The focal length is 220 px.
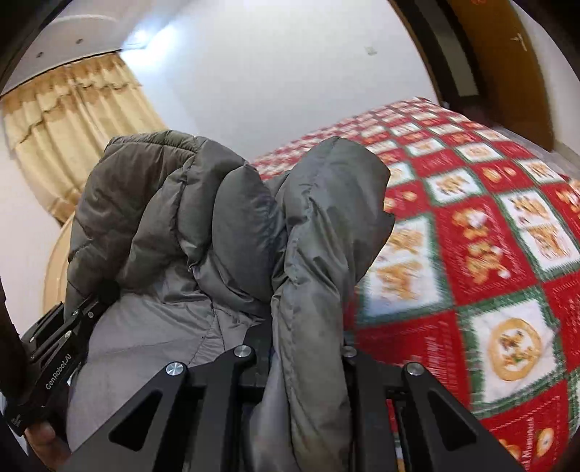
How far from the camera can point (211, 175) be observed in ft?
0.411

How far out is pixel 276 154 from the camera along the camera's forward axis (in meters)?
1.160

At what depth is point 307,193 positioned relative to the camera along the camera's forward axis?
0.347 feet

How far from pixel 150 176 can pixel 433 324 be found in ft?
0.836

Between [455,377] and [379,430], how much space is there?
12.5 cm

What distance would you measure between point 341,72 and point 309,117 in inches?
22.39

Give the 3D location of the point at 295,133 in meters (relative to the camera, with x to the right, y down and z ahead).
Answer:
(0.028, -1.166, 2.026)

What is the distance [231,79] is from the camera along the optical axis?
5.650ft

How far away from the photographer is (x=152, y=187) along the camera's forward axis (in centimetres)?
14.5

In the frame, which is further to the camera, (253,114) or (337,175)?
(253,114)

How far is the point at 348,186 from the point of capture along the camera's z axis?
109mm

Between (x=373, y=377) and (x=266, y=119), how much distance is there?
7.785ft

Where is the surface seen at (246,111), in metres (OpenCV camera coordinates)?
(-0.477, -1.429, 1.953)

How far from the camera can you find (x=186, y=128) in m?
2.005

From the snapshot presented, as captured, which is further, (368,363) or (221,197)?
(221,197)

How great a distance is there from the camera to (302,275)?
0.291 ft
